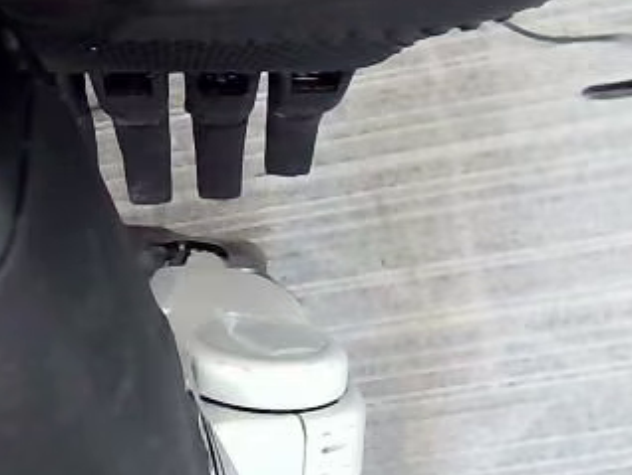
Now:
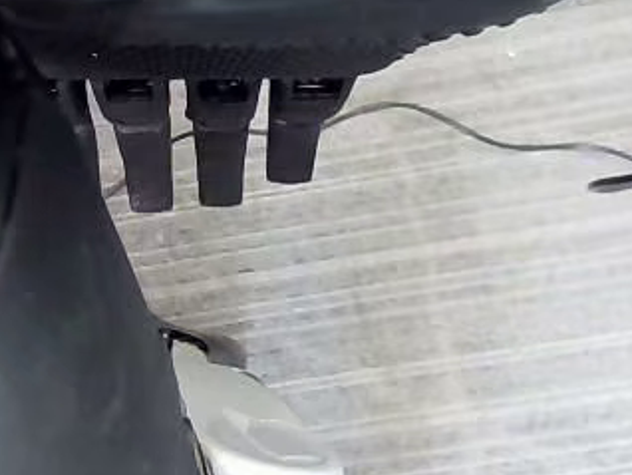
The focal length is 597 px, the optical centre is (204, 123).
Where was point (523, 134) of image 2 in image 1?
[561, 25]
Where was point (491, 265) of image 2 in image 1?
[519, 164]
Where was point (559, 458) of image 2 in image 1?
[578, 352]
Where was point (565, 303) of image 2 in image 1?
[593, 201]
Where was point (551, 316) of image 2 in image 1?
[578, 215]
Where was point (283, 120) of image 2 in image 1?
on the gripper
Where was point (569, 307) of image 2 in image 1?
[597, 205]
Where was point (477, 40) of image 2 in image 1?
out of view
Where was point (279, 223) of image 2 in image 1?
hidden
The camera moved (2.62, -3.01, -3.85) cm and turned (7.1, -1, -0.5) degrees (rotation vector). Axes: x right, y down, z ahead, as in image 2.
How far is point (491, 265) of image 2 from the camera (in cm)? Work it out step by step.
Match in image 1: (519, 164)
Lens distortion: small
Corrected for the turn = (519, 164) rotated by (-7.1, 1, 0.5) degrees = (537, 243)
Shift in x = 537 - 491 = 46 px
Pixels from centre = 537 - 204 = 333 px
Depth = (focal length * move right - pixels from centre * move ahead) / shift = (597 * 2.62 - 333 * (-3.85)) / 46 = (1564.14 - (-1282.05)) / 46 = 2846.19 / 46 = 61.9 cm
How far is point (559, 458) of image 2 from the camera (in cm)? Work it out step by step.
Match in image 1: (578, 352)
Lens distortion: small
Corrected for the turn = (578, 352) rotated by (-7.1, 1, 0.5) degrees = (613, 449)
Shift in x = 613 - 559 = 54 px
Pixels from centre = 613 - 204 = 409 px
Depth = (focal length * move right - pixels from centre * move ahead) / shift = (597 * 2.62 - 409 * (-3.85)) / 54 = (1564.14 - (-1574.65)) / 54 = 3138.79 / 54 = 58.1 cm
